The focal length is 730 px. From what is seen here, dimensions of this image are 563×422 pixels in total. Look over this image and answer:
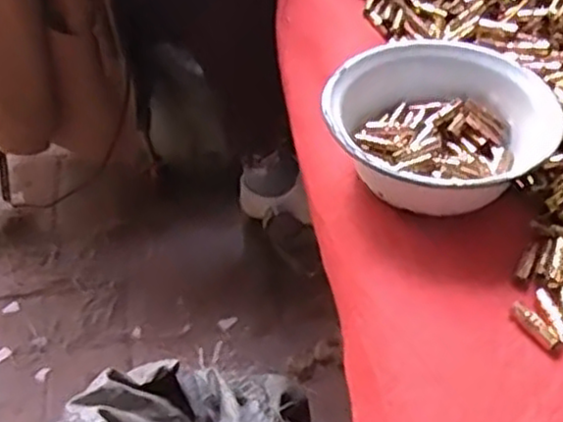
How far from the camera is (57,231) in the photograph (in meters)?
1.208

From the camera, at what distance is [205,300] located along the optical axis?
110.3 centimetres

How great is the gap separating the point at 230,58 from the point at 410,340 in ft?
2.599

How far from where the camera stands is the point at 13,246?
118.9cm

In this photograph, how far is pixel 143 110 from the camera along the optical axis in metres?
1.205

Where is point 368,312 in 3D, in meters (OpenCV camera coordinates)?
(0.061, 0.071, 0.495)

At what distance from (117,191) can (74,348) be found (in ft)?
1.002

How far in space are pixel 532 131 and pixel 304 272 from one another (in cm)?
57.6

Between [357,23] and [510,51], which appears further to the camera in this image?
[357,23]

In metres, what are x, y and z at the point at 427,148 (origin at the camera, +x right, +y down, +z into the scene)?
(0.118, -0.049, 0.586)

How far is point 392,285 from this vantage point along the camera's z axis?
0.509 meters

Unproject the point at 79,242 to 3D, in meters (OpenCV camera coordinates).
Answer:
(-0.324, 0.055, 1.197)

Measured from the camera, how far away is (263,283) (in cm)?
111.6

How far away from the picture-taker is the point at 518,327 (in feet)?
1.558

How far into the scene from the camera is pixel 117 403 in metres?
0.699

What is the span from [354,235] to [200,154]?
2.455ft

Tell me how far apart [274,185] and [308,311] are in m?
0.205

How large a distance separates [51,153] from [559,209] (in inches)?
33.13

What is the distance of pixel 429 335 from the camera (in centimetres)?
47.2
